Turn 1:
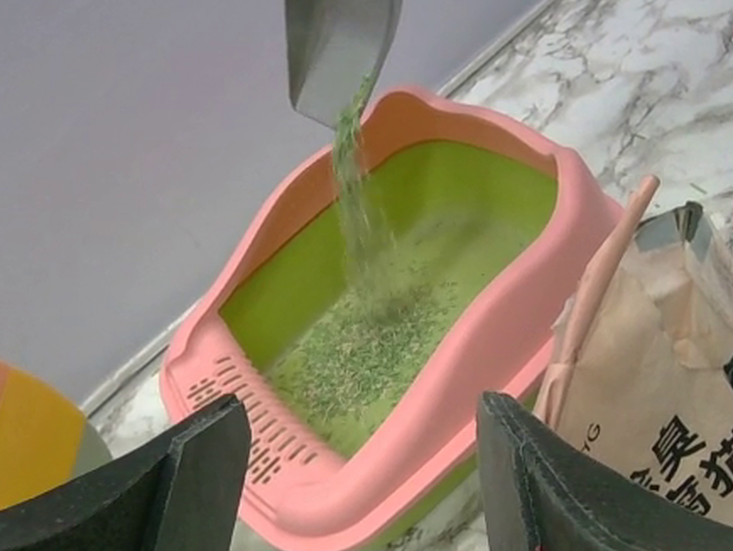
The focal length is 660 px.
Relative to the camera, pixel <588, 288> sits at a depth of 21 centimeters.
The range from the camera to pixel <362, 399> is 57 centimeters.
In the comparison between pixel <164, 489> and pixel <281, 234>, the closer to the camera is pixel <164, 489>.
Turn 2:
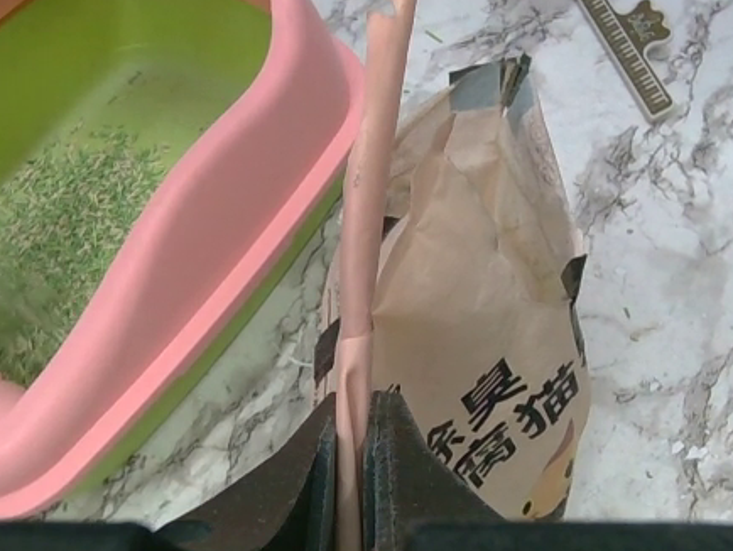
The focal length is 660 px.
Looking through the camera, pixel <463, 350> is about 19 centimeters away.
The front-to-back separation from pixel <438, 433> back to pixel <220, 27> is 30 centimeters.
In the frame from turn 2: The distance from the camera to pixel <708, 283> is 42 centimeters.
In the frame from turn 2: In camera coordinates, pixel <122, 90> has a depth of 55 centimeters.
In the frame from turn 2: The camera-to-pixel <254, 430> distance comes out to 41 centimeters.
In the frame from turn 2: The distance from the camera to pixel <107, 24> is 53 centimeters.
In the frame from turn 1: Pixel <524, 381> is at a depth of 43 centimeters.
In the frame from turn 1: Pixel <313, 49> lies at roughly 48 centimeters from the camera.
